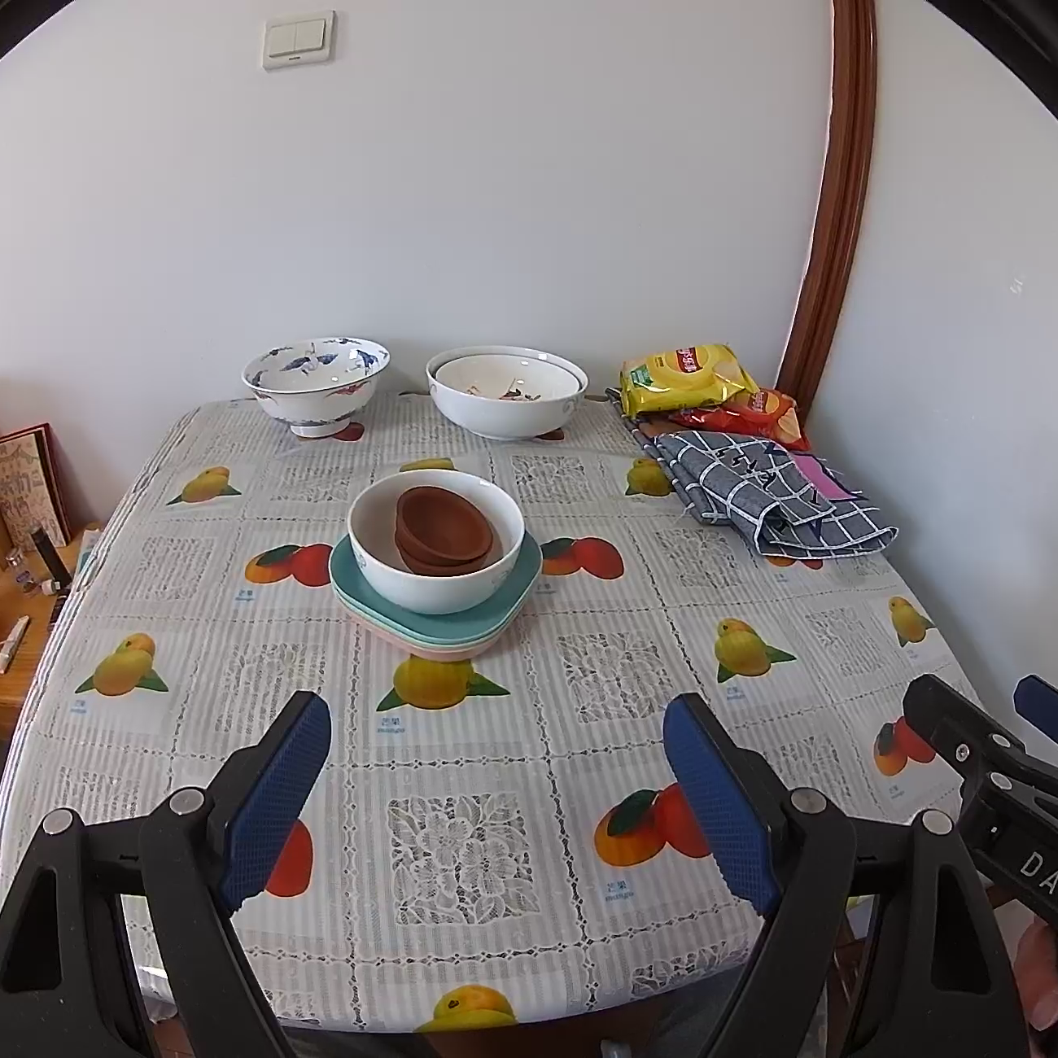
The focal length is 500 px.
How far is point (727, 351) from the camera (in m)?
0.59
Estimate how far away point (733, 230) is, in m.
0.57
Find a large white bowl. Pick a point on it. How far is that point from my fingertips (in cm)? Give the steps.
Where the fingertips would meet: pixel (496, 697), depth ≈ 13.1 cm
Large white bowl: pixel (372, 519), depth ≈ 34.8 cm
Forward = object depth − fingertip depth = 34.8 − 13.1 = 21.7 cm
Right of the fingertips ≈ -8.9 cm
Down from the fingertips ≈ -6.8 cm
Straight-line distance = √(forward² + right² + down²) = √(21.7² + (-8.9)² + (-6.8)²) = 24.4 cm
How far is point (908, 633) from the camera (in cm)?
39.4
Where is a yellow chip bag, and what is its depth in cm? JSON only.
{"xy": [697, 376], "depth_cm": 58.5}
